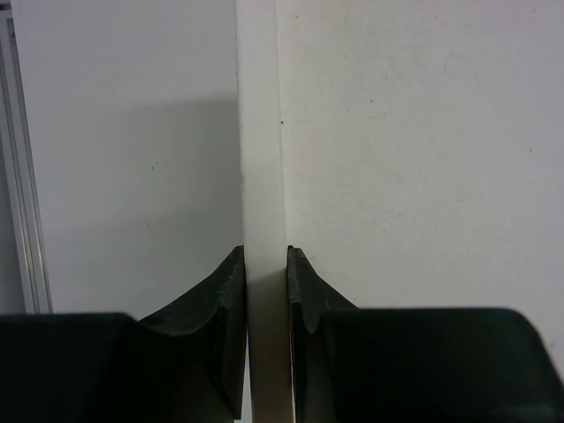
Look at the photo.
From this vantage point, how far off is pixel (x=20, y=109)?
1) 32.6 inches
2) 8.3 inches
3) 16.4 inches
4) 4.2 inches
3) 16.4 inches
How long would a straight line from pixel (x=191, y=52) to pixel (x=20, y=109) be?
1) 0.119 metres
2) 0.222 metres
2) 0.222 metres
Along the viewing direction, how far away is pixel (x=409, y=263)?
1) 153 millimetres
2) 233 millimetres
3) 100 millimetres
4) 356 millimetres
1) 153 millimetres
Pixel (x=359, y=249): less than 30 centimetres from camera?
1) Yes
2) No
1) Yes
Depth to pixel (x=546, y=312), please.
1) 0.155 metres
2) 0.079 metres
1) 0.155 metres
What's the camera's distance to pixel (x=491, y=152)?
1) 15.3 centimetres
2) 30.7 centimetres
1) 15.3 centimetres
